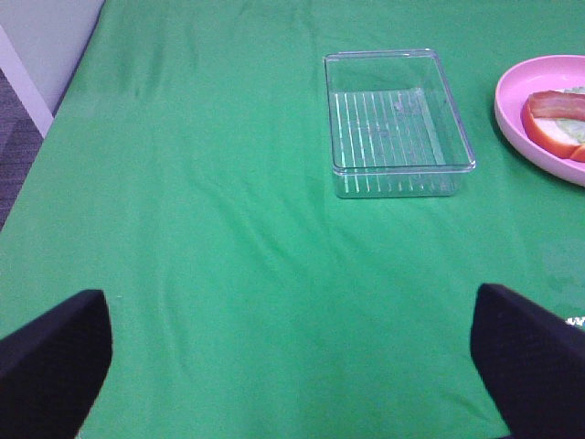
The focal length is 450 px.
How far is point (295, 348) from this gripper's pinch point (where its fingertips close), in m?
0.259

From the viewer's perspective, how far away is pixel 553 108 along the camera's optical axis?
502mm

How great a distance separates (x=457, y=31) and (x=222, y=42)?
33.5 cm

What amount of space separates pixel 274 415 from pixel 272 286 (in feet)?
0.343

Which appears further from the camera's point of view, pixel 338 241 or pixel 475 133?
pixel 475 133

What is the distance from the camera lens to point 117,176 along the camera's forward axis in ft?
1.604

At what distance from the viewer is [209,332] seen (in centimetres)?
37.5

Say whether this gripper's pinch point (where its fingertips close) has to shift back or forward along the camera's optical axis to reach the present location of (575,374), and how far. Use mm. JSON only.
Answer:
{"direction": "back", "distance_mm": 38}

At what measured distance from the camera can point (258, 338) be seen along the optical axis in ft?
1.215

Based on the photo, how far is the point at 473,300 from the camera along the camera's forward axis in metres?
0.387

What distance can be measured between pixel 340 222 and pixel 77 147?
31.4cm

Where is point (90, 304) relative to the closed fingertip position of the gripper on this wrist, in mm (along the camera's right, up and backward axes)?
(-48, 7, 12)

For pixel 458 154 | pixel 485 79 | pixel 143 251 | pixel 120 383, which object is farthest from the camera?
pixel 485 79

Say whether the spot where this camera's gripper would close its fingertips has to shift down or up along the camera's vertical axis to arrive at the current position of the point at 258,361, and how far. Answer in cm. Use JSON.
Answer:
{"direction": "down", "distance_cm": 9.7}

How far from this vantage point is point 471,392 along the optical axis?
0.340 meters

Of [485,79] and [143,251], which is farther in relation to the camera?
[485,79]

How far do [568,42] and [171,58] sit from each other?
0.545m

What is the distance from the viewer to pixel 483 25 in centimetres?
65.7

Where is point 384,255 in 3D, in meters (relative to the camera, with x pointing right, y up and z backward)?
(0.086, -0.052, -0.416)

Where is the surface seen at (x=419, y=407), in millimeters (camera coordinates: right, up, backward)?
(94, -153, -334)

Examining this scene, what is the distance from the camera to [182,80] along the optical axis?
0.595 meters

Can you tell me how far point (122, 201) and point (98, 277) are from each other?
0.088m

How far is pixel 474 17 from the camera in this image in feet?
2.197

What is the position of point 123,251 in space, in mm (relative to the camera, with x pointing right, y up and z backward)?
(-157, -49, -428)

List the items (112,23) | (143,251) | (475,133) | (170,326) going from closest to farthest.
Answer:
(170,326) < (143,251) < (475,133) < (112,23)

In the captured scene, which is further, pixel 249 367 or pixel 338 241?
pixel 338 241

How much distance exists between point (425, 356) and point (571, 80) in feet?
1.344
